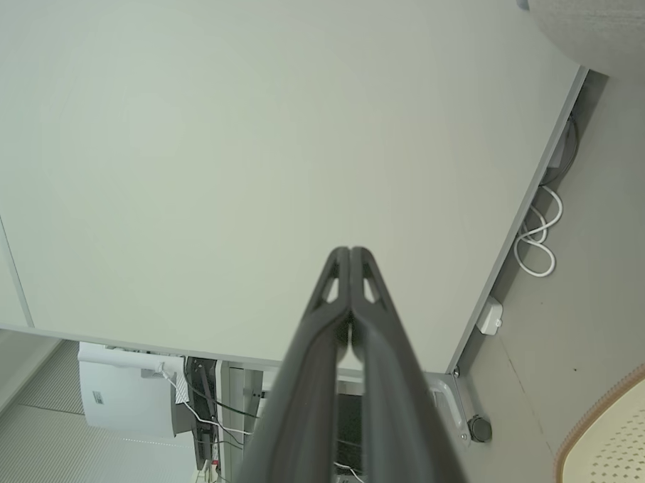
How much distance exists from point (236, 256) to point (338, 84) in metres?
0.44

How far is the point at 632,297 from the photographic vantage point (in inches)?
19.76

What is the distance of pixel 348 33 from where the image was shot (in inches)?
23.14

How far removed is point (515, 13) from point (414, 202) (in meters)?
0.38

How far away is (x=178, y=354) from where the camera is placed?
3.302 feet

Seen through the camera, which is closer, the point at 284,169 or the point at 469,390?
the point at 284,169

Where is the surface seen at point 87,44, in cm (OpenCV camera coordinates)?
(-41.0, -34.5, 62.3)

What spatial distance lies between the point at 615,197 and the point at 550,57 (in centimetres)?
27.9

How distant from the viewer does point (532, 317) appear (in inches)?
29.35

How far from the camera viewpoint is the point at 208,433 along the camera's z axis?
128.2 centimetres

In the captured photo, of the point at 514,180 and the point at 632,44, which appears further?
the point at 514,180

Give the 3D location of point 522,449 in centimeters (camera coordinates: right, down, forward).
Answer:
(44.2, 46.3, 72.1)

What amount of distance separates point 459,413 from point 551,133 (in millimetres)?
725

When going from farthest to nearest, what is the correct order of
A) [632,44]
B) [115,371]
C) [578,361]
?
[115,371]
[578,361]
[632,44]

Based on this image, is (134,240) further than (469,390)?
No

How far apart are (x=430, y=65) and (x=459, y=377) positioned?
0.91 m

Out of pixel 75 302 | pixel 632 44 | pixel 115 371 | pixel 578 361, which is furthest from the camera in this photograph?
pixel 115 371

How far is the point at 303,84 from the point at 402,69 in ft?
0.59

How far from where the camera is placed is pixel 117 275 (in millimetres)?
876

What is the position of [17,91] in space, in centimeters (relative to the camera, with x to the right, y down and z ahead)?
(-57.0, -28.0, 67.1)

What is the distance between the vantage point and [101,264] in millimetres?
863

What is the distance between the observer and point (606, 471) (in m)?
0.41

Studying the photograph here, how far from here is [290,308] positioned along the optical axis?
89.8 centimetres
